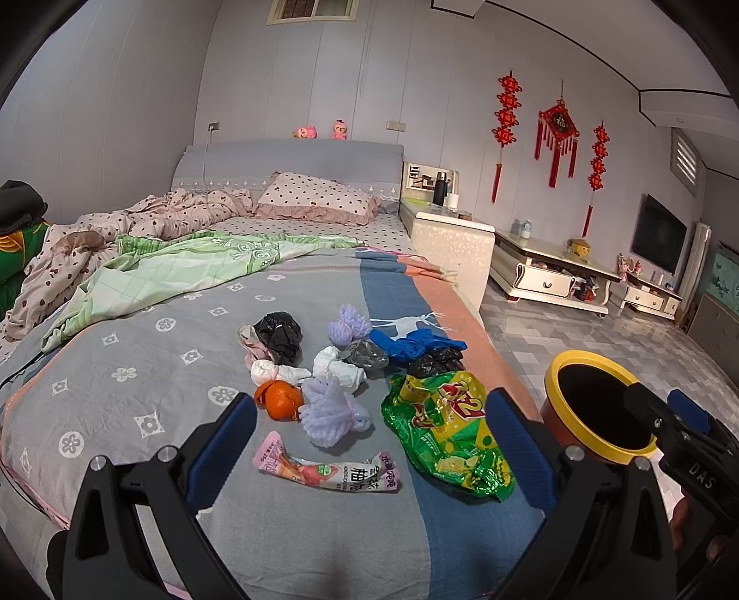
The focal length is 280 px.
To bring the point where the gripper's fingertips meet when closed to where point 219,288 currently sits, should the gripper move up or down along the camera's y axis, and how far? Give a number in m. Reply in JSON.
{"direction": "up", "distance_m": 0.099}

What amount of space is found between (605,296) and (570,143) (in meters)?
1.595

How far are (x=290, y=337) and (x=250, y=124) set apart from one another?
8.446ft

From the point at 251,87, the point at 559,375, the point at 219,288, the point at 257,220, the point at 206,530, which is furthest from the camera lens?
the point at 251,87

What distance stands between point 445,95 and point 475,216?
1194mm

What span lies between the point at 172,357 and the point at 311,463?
1.001 feet

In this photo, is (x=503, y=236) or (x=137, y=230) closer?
(x=137, y=230)

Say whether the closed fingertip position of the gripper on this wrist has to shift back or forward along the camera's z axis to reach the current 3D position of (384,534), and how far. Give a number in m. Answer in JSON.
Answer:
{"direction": "forward", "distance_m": 0.059}

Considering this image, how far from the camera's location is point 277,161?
1928mm

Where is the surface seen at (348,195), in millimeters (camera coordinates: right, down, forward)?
(-138, -767, 1720)

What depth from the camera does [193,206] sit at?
4.781 feet

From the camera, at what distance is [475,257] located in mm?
1423

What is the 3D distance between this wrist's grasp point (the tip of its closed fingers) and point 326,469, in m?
0.140

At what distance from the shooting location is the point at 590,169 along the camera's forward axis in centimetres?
205.1

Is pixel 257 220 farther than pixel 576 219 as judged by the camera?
No

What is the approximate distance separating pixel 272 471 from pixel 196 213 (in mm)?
1698

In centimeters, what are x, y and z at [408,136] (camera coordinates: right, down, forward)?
(33.4, -154.6, 209.8)

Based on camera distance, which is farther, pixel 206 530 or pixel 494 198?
pixel 494 198

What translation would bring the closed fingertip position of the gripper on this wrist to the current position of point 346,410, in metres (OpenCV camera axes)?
(-0.023, 0.062, 0.146)

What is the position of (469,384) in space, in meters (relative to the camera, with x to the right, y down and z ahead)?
(0.107, 0.074, 0.284)

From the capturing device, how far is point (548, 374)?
391 millimetres

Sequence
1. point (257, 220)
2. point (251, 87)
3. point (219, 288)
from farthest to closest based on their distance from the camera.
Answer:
1. point (251, 87)
2. point (257, 220)
3. point (219, 288)

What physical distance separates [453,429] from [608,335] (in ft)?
8.190

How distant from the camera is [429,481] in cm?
24.3

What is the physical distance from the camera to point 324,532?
189 mm

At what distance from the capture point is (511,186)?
226.1 centimetres

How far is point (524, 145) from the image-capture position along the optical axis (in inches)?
80.57
